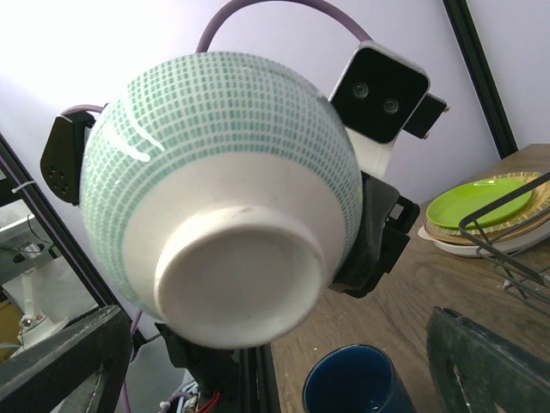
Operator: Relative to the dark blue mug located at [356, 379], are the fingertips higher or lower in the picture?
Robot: Higher.
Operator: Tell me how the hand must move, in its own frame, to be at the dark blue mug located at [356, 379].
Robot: 3.2in right; 9.2in down; 6.5in forward.
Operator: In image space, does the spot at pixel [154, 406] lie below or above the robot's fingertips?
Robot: Below.
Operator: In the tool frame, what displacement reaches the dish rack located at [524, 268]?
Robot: 8.4in right; 3.9in down; 6.7in forward.
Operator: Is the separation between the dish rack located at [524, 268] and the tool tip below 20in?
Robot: Yes.
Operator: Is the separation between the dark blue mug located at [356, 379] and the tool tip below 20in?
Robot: Yes.
